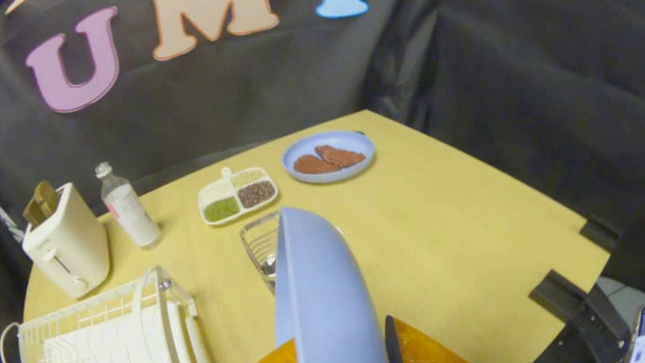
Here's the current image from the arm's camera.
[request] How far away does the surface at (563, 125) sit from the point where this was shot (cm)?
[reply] 63.6
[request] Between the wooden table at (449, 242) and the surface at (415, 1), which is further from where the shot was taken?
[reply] surface at (415, 1)
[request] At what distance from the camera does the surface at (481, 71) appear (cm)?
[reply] 83.6
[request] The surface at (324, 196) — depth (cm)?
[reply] 54.7
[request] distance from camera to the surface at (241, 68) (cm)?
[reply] 78.4
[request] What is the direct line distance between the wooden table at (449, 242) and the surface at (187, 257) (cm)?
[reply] 43.5
